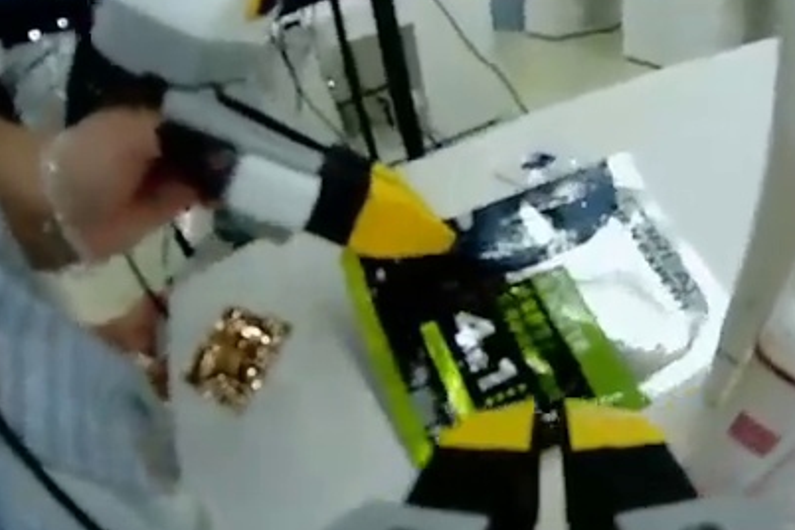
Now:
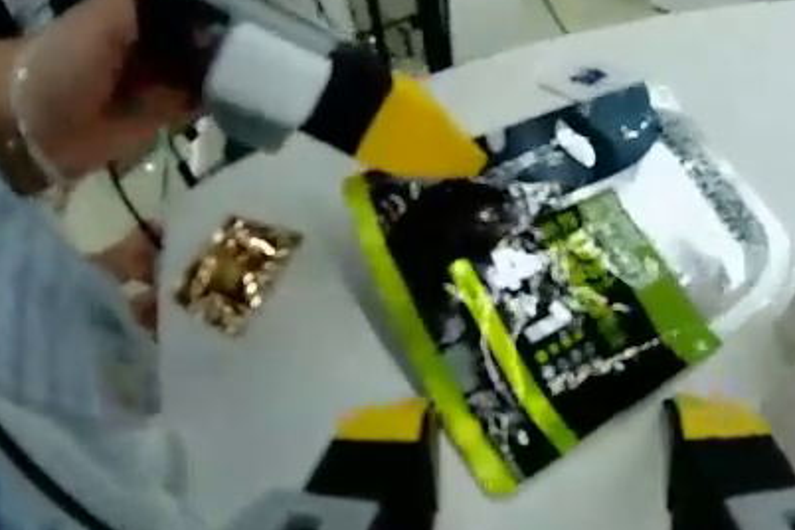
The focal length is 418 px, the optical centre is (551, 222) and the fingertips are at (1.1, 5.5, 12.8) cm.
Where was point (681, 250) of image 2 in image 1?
[621, 318]
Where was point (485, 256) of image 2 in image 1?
[450, 318]
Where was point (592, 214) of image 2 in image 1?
[543, 286]
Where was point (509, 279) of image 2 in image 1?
[468, 339]
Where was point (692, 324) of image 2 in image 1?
[623, 384]
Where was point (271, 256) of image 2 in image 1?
[267, 343]
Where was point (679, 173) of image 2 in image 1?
[630, 247]
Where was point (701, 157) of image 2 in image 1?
[651, 232]
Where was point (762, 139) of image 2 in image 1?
[705, 207]
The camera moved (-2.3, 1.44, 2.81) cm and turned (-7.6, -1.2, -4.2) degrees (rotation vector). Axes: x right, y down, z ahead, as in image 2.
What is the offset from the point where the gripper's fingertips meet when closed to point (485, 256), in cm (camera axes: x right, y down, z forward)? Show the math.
Same point in image 1: (450, 318)
Lens distortion: too large to triangulate
Depth: about 13.6 cm
Right of the camera = (x - centre x) * depth / focal length = (485 - 551) * 13.6 / 418 = -2.1 cm
Down from the camera = (y - centre y) * depth / focal length = (256 - 222) * 13.6 / 418 = 1.1 cm
Offset = (right, down, depth) - fingertips = (-2.1, 1.1, 13.6) - (1.1, 5.5, 12.8) = (-3.2, -4.4, 0.8) cm
If I closed now, would that point be between the fingertips? no
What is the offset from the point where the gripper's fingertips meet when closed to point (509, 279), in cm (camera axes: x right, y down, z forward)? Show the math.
Same point in image 1: (468, 339)
Lens distortion: too large to triangulate
Depth: about 13.4 cm
Right of the camera = (x - centre x) * depth / focal length = (509 - 551) * 13.4 / 418 = -1.3 cm
Down from the camera = (y - centre y) * depth / focal length = (279 - 222) * 13.4 / 418 = 1.8 cm
Offset = (right, down, depth) - fingertips = (-1.3, 1.8, 13.4) - (1.1, 5.5, 12.8) = (-2.4, -3.7, 0.6) cm
If I closed now, would that point be between the fingertips? no
